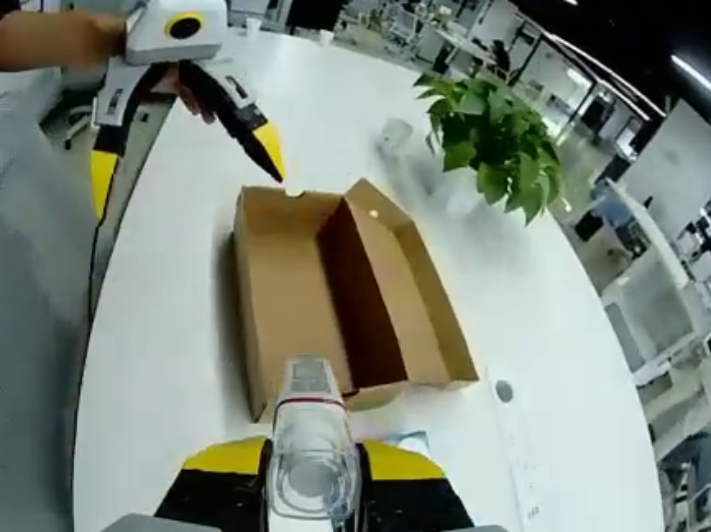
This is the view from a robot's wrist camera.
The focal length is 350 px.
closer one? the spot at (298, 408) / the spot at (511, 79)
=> The spot at (298, 408) is the nearer one.
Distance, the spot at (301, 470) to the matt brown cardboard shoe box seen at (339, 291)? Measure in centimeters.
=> Estimated: 40.6 cm.
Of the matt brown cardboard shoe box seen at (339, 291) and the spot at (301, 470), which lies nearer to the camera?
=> It looks like the spot at (301, 470) is nearer.
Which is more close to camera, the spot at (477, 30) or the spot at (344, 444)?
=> Should be the spot at (344, 444).
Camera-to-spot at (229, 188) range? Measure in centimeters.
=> 55.4 cm, roughly.
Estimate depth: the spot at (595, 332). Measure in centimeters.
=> I'd say 75.3 cm.
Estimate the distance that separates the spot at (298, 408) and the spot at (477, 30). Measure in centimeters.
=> Just about 694.6 cm.
